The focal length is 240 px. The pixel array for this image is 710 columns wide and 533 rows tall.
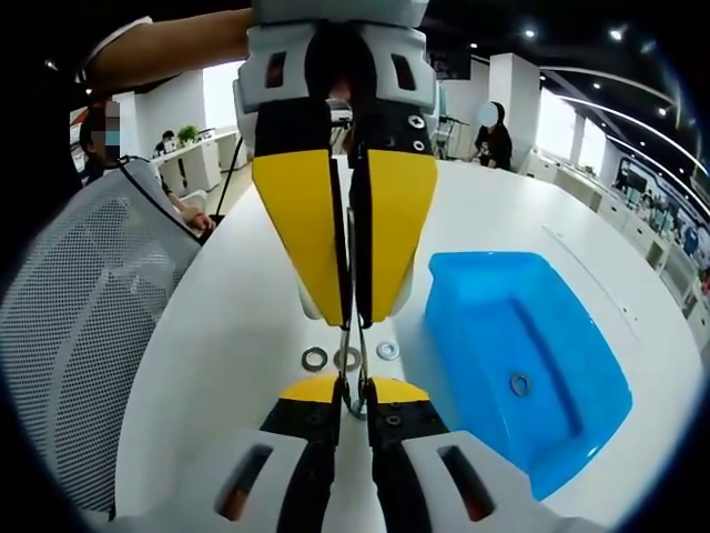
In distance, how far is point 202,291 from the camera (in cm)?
19.7

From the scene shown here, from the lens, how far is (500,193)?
1.508 ft

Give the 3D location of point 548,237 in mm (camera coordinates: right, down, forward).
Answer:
(339, -61, 311)

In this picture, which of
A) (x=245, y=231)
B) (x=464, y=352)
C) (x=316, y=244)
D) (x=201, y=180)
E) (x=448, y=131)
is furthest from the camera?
(x=201, y=180)

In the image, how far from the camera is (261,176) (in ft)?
0.18

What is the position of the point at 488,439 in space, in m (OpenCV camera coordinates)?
(0.065, 0.083, 0.080)

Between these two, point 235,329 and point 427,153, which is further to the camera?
point 235,329

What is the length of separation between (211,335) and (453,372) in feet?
0.60

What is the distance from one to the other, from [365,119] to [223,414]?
0.17 m

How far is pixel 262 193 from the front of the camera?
0.179 ft

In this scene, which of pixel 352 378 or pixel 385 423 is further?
pixel 352 378

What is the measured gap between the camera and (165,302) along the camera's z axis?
19.9 cm

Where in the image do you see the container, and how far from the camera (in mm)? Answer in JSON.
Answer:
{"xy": [488, 279], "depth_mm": 177}

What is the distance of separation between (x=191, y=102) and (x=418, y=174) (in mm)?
5168

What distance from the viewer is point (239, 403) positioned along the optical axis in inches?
4.73

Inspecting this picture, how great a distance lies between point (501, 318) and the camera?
0.18 meters

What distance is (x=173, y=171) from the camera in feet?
8.08

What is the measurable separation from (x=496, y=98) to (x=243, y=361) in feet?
15.72
